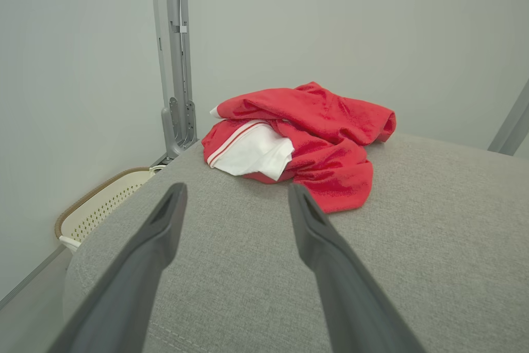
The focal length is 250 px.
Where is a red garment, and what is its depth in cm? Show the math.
Pixel: (331, 124)
Endpoints: (219, 105), (372, 166)
Size in the image = sqrt((372 - 219)^2 + (166 - 105)^2) = 165 px
Real size: about 21.8 cm
Distance from the camera = focal length * real size / size in the image = 250 * 21.8 / 165 = 33.0 cm
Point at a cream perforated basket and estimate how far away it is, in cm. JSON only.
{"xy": [86, 213], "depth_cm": 62.5}
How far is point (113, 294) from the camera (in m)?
0.061
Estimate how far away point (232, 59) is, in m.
0.848
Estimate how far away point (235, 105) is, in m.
0.346
